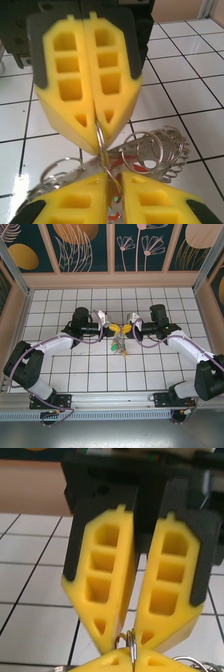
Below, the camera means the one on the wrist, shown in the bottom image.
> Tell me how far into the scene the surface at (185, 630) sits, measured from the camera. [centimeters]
Roughly 10.7 cm.
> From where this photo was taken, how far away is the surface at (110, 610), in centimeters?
Roughly 10.9 cm.
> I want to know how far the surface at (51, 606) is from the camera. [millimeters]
Roughly 410 mm.
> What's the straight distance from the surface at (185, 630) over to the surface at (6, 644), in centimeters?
Roughly 30.7 cm.
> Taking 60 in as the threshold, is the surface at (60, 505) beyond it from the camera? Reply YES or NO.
NO.
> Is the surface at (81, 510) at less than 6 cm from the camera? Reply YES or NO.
NO.
